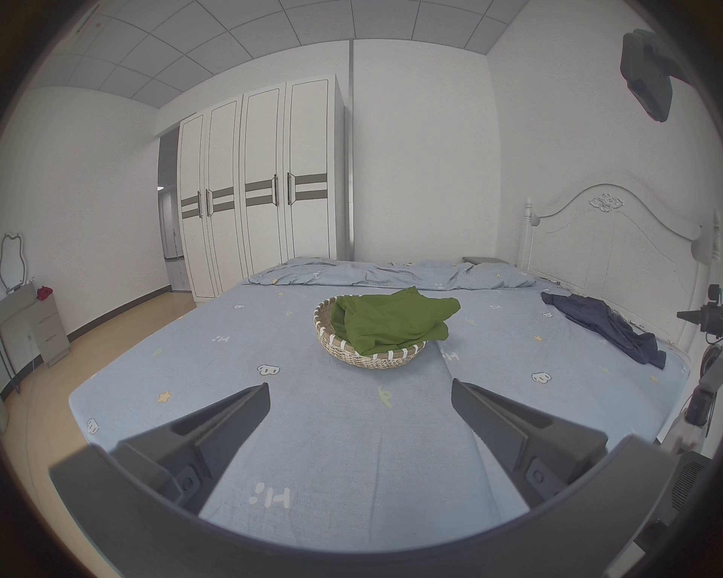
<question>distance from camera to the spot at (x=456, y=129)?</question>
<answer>roughly 147.9 cm</answer>
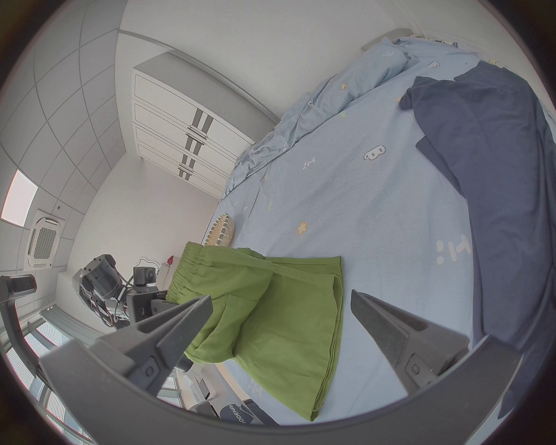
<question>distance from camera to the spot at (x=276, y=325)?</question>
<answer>roughly 26.6 cm</answer>
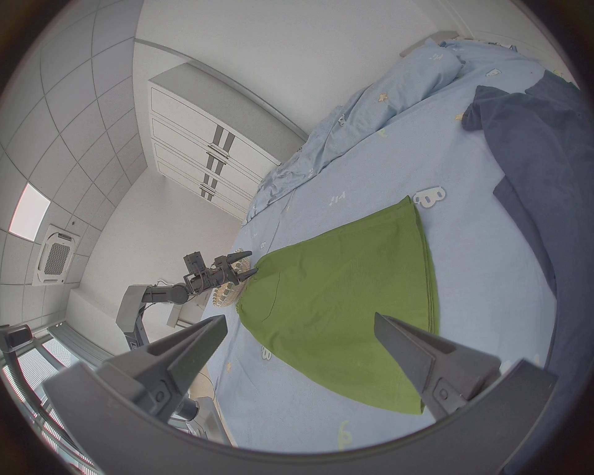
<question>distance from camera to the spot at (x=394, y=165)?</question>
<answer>roughly 28.1 cm</answer>
